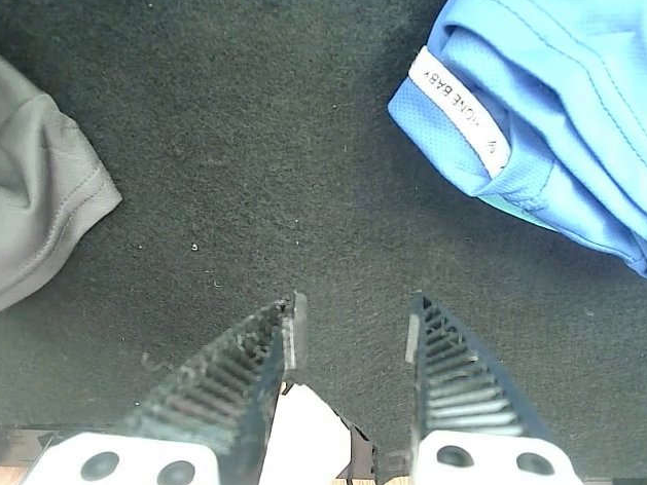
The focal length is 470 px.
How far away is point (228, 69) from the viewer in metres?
0.20

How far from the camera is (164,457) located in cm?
7.5

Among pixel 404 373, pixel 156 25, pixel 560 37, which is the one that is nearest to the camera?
pixel 560 37

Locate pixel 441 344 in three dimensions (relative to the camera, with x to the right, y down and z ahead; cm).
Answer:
(2.7, 2.3, 10.7)

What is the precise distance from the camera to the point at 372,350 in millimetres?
259

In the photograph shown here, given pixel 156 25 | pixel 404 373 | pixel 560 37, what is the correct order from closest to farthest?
pixel 560 37 → pixel 156 25 → pixel 404 373

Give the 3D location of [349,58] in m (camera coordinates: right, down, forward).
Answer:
(0.011, -0.076, 0.191)

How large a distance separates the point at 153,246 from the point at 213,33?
107 millimetres

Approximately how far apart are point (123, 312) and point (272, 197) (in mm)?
110

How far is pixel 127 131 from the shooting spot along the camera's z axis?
0.21m

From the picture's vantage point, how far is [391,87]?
196mm

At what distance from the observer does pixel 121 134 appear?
20.9cm

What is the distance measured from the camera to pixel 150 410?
87mm

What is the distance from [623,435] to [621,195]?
0.628ft

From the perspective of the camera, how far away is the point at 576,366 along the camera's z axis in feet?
0.85

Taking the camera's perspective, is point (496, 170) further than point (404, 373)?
No

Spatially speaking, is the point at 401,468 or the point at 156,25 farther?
the point at 401,468

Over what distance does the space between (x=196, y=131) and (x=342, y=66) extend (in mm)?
70

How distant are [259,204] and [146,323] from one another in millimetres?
99

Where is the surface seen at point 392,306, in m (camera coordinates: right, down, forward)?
(0.036, 0.034, 0.246)

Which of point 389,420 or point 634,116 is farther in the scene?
point 389,420

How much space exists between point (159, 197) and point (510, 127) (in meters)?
0.16

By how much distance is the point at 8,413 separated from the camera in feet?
0.98
